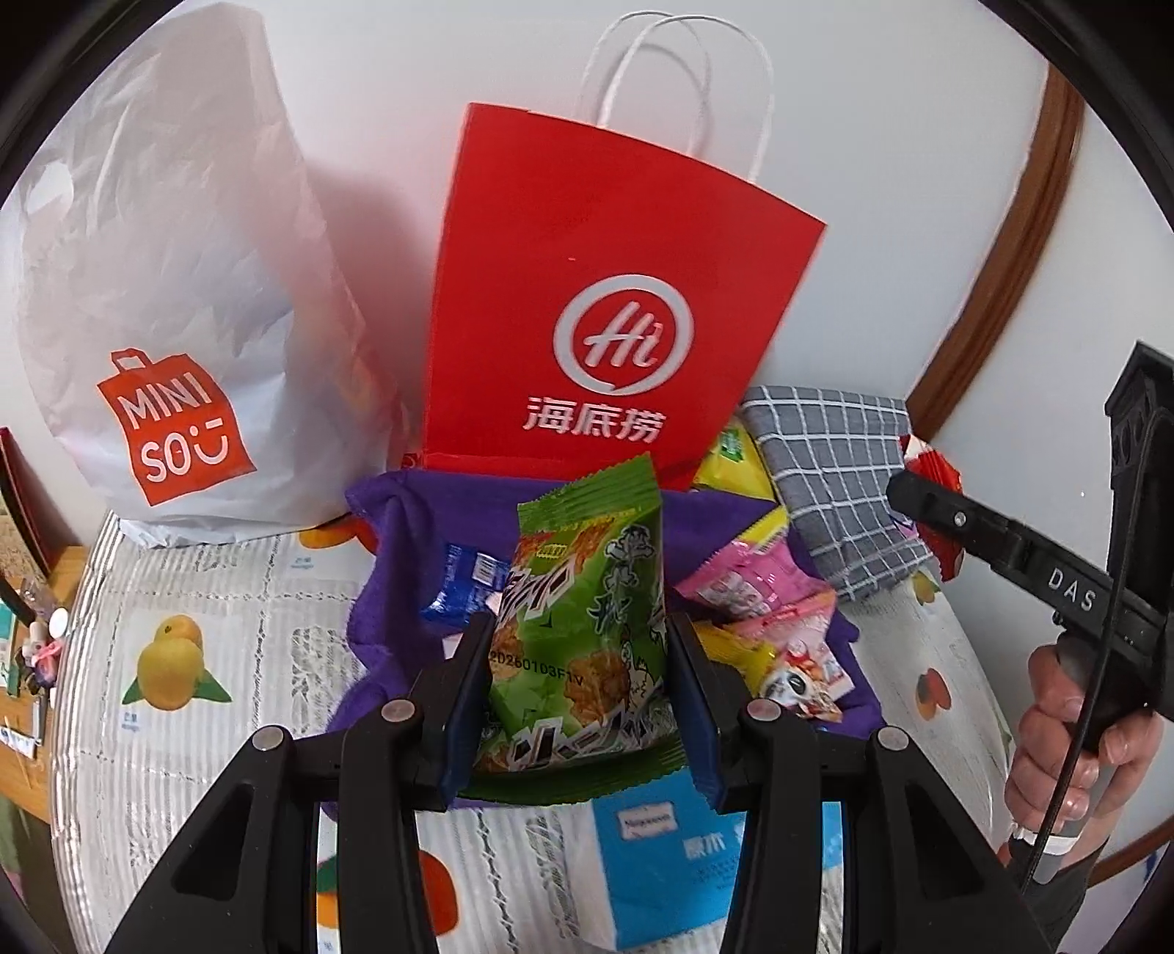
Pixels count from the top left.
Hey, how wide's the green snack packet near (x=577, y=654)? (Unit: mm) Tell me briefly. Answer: The green snack packet near (x=577, y=654) measures 40mm across.
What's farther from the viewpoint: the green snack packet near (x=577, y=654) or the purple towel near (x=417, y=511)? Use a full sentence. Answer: For the green snack packet near (x=577, y=654) versus the purple towel near (x=417, y=511), the deeper object is the purple towel.
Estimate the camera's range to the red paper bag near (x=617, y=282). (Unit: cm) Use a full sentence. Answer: The distance from the camera to the red paper bag near (x=617, y=282) is 22.3cm.
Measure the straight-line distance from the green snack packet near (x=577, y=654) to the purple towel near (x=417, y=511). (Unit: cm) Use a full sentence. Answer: Between the green snack packet near (x=577, y=654) and the purple towel near (x=417, y=511), the distance is 22.1cm.
